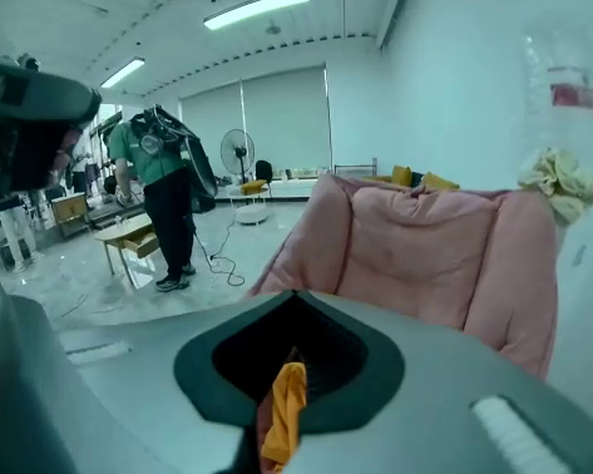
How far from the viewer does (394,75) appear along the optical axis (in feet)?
6.255

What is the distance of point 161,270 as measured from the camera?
5.324 feet

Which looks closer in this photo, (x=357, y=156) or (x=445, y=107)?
(x=445, y=107)

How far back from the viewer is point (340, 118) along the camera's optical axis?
2656 millimetres

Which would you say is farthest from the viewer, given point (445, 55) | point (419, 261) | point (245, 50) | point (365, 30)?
point (245, 50)

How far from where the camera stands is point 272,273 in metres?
0.501

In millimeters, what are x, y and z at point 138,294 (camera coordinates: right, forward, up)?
(-1286, 1313, -519)

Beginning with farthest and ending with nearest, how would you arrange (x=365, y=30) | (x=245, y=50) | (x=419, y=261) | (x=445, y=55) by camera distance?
(x=245, y=50)
(x=365, y=30)
(x=445, y=55)
(x=419, y=261)

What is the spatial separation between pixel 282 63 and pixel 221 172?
8.186 ft

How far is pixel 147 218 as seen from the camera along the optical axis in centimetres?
170.9

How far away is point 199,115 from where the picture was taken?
10.866 feet

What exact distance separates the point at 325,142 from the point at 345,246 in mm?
2998

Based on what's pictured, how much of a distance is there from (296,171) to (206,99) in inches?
100.28

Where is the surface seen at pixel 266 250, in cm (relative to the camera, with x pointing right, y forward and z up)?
(-29.9, 189.2, -13.4)

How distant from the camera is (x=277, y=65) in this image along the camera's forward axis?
8.086 ft

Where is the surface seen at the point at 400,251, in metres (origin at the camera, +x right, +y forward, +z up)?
(0.259, 0.442, -0.043)

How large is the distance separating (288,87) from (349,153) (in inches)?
64.99

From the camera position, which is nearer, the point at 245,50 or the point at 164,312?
the point at 164,312

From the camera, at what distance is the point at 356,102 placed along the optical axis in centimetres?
246.3

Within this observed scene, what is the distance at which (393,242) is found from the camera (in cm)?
45.2

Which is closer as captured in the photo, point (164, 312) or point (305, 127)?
point (164, 312)

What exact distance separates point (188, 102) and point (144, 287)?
159.05 inches

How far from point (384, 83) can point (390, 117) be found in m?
0.577
